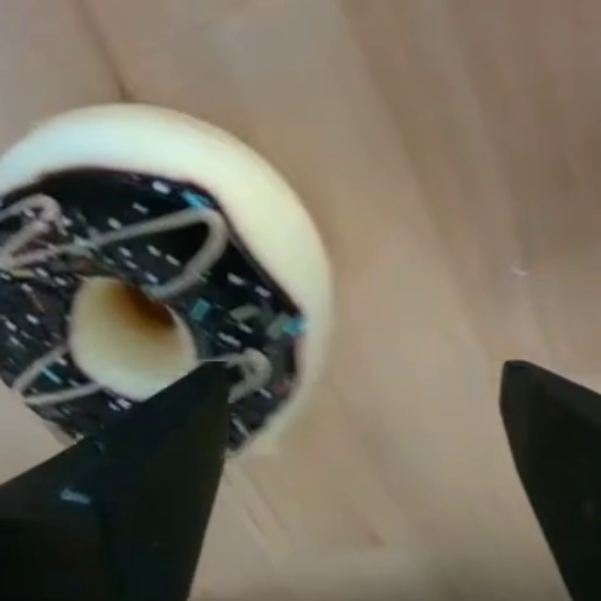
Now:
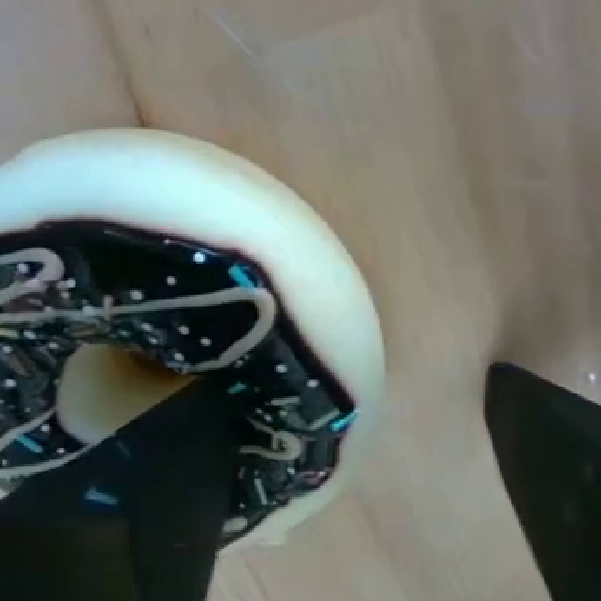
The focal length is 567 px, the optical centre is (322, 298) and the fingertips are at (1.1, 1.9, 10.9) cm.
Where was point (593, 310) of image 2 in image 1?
[510, 207]
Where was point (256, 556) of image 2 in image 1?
[254, 467]
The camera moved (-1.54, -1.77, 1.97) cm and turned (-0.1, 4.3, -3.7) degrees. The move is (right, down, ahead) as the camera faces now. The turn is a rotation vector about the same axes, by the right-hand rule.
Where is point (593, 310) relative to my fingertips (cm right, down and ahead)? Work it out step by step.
In image 1: (510, 207)
Lens distortion: small
Corrected for the turn = (510, 207) rotated by (0.1, -4.3, 3.7) degrees = (469, 219)
Disparity in x = 469 - 593 = -124 px
Pixels from centre = 469 - 322 = 147 px
Depth = (focal length * move right - pixels from centre * move ahead) / disparity = (567 * (-1.54) - 147 * 1.97) / (-124) = (-873.18 - 289.59) / (-124) = -1162.77 / (-124) = 9.4 cm
Right of the camera = (x - centre x) * depth / focal length = (593 - 322) * 9.4 / 567 = 4.5 cm
Down from the camera = (y - centre y) * depth / focal length = (310 - 298) * 9.4 / 567 = 0.2 cm
Offset = (right, down, depth) - fingertips = (4.5, 0.2, 9.4) - (1.1, 1.9, 10.9) = (3.4, -1.7, -1.5) cm
Is that point where the fingertips would close? no
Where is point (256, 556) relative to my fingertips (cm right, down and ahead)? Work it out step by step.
In image 1: (254, 467)
Lens distortion: small
Corrected for the turn = (254, 467) rotated by (0.1, -4.3, 3.7) degrees = (200, 462)
Disparity in y = 462 - 556 = -94 px
Pixels from centre = 462 - 298 = 164 px
Depth = (focal length * move down - pixels from centre * move ahead) / disparity = (567 * (-1.77) - 164 * 1.97) / (-94) = (-1003.59 - 323.08) / (-94) = -1326.67 / (-94) = 14.1 cm
Right of the camera = (x - centre x) * depth / focal length = (256 - 322) * 14.1 / 567 = -1.6 cm
Down from the camera = (y - centre y) * depth / focal length = (556 - 298) * 14.1 / 567 = 6.4 cm
Offset = (right, down, depth) - fingertips = (-1.6, 6.4, 14.1) - (1.1, 1.9, 10.9) = (-2.7, 4.5, 3.2) cm
Is that point where the fingertips would close? no
